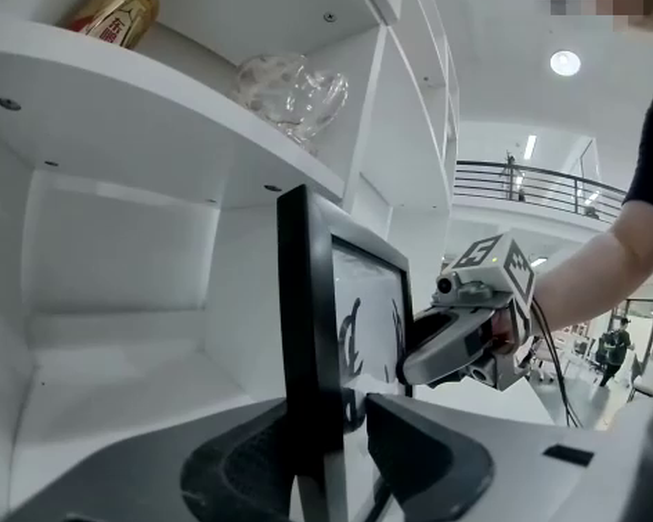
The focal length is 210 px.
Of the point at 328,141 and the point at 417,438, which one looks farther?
the point at 328,141

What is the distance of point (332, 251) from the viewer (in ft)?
0.352

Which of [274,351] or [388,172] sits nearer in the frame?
[274,351]

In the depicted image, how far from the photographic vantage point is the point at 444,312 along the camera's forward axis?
7.77 inches

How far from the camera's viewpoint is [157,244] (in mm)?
248

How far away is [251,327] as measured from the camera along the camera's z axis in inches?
9.04

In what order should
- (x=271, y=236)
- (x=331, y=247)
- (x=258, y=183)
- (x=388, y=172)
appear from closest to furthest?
(x=331, y=247) < (x=258, y=183) < (x=271, y=236) < (x=388, y=172)

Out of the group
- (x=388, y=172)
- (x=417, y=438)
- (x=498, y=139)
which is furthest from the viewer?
(x=498, y=139)

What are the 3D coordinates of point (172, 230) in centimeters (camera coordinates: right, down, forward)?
(-22.0, -4.9, 26.3)

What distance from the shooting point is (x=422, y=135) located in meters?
0.394

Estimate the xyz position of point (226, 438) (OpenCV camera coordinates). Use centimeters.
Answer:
(-3.6, 6.1, 5.4)

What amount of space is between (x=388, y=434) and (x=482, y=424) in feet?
0.146

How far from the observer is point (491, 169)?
3472mm

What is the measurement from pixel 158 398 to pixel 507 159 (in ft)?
17.762

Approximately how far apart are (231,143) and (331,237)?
0.074 meters

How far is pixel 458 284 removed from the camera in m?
0.204

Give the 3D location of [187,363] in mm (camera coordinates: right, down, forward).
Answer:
(-203, 142, 246)

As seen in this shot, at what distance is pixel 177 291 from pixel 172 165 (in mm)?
214

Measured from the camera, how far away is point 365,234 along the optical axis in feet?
0.447

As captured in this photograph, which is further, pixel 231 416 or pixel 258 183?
pixel 258 183

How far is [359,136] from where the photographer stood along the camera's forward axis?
0.568 ft

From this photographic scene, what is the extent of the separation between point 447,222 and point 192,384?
2.893ft

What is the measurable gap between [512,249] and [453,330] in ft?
0.351
